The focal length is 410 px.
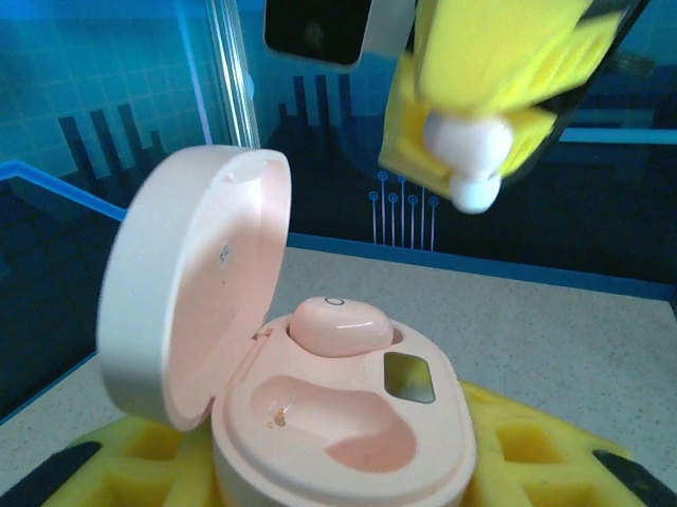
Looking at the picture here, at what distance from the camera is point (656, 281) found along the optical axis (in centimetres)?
60.6

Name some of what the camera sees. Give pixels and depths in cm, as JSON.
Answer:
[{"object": "pink charging case", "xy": [350, 423], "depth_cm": 6.0}, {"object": "pale earbud", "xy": [465, 157], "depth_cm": 9.3}]

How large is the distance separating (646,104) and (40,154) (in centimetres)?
75.5

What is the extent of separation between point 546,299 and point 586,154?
211mm

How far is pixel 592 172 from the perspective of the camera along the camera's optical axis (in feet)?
1.897

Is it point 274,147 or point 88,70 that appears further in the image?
point 274,147

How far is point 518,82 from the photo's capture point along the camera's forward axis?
0.299 feet

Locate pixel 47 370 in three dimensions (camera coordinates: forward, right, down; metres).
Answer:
(0.529, -0.378, 0.153)

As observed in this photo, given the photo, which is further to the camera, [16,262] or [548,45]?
[16,262]

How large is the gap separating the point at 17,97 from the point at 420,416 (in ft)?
1.917

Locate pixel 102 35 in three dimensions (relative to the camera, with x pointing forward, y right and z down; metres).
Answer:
(0.535, -0.311, -0.286)

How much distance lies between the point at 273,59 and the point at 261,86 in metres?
0.053

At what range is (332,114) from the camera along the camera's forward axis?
708 millimetres

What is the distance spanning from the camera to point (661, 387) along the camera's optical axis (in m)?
0.430

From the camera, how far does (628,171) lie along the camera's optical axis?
55.9 cm

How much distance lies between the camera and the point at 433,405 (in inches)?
2.48

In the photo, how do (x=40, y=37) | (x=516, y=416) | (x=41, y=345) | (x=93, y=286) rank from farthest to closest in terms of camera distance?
(x=93, y=286) > (x=41, y=345) > (x=40, y=37) > (x=516, y=416)

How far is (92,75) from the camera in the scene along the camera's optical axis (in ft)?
1.744
